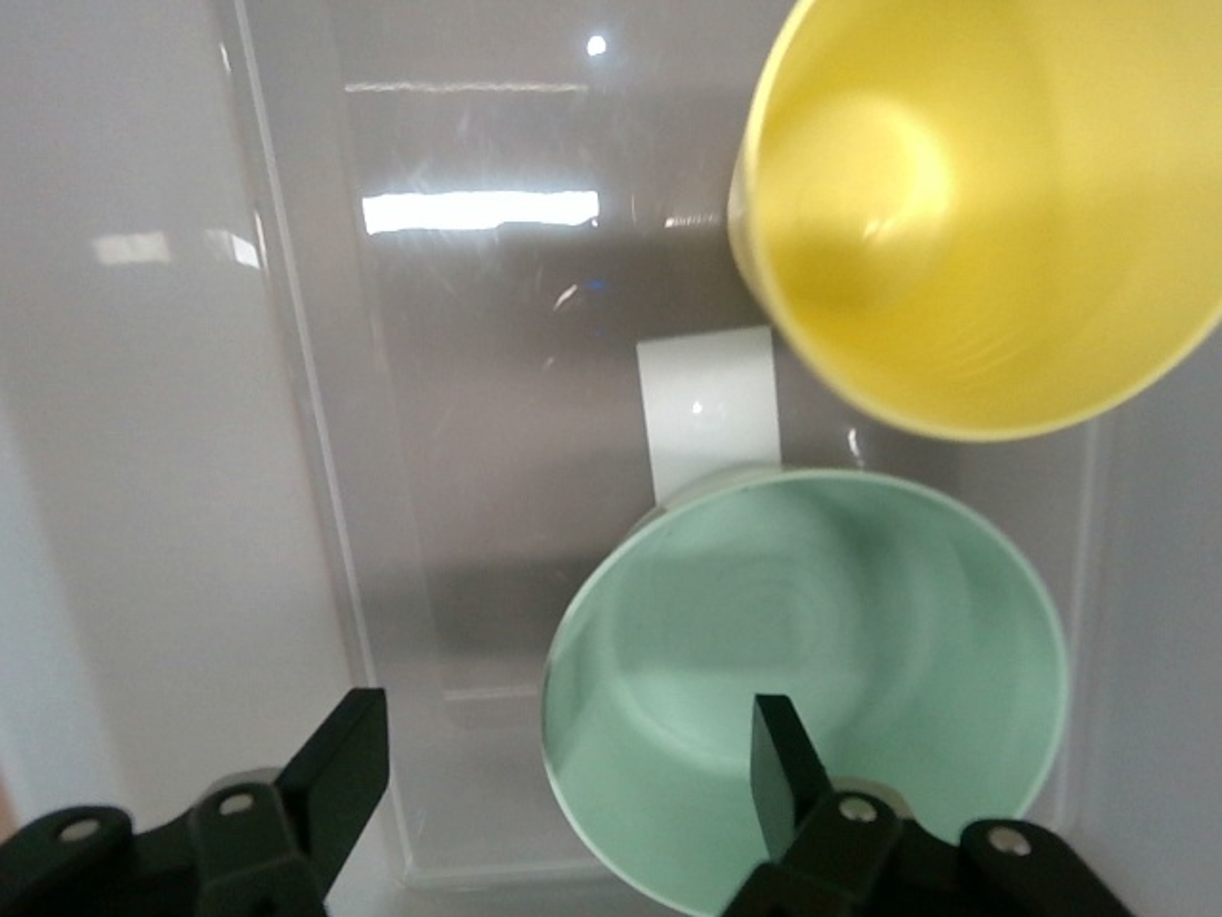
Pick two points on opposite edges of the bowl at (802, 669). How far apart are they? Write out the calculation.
Actual span: about 12.6 cm
Opposite edges: (544, 753), (1046, 592)
Span in pixels = sqrt((1046 - 544)^2 + (753 - 592)^2) = 527 px
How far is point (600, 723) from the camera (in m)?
0.210
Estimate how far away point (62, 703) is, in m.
0.221
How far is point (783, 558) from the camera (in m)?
0.210
